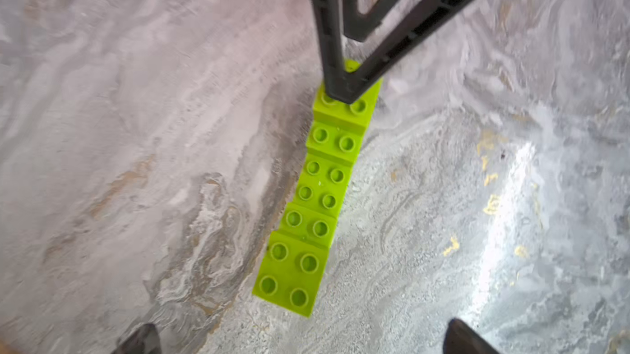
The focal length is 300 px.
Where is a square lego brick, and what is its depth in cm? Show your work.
Location: (295, 261)
Edge pixels: (261, 263), (320, 283)
Size in the image = sqrt((320 - 261)**2 + (283 - 263)**2) = 62 px
True size ~ 3.2 cm
Depth = focal length * true size / size in the image = 300 * 3.2 / 62 = 15.5 cm
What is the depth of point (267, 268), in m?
0.158
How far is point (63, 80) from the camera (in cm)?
26.9
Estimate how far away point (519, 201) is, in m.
0.223
